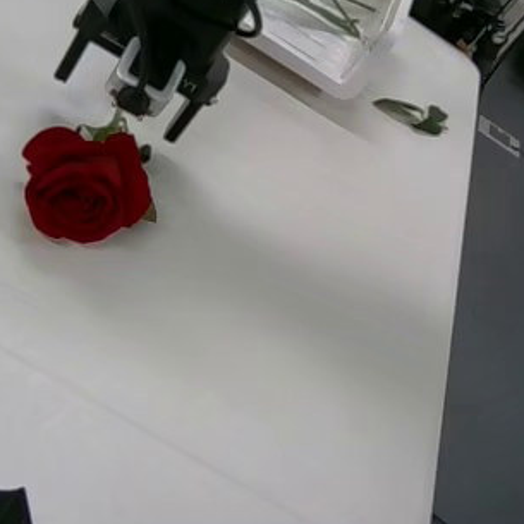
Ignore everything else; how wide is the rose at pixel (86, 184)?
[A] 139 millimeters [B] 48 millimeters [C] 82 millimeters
[C] 82 millimeters

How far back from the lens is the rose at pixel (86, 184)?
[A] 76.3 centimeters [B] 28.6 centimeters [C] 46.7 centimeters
[C] 46.7 centimeters

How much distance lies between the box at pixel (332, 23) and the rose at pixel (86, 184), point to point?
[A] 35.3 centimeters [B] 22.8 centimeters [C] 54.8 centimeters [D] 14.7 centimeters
[C] 54.8 centimeters

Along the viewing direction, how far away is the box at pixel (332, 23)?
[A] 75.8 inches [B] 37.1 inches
[B] 37.1 inches

